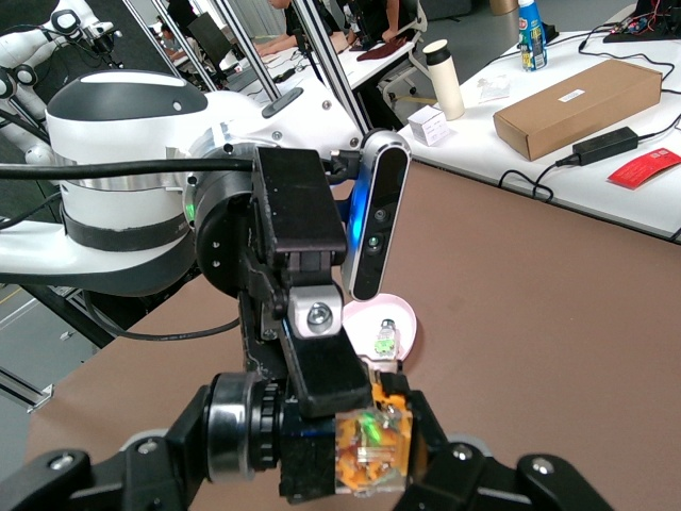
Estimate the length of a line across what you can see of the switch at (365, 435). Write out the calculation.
Physical span ≈ 2.4 cm
Edge pixels: (335, 435), (410, 437)
Span in pixels = √((410 − 335)² + (437 − 435)²) = 75 px
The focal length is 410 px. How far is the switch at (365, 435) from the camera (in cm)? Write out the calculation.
Depth = focal length × physical span ÷ span in pixels = 410 × 2.4 ÷ 75 = 13.1 cm
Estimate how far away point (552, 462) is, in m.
0.105
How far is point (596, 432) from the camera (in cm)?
50.7
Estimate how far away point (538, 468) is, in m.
0.101
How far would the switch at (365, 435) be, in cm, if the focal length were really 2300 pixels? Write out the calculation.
Depth = focal length × physical span ÷ span in pixels = 2300 × 2.4 ÷ 75 = 73.6 cm
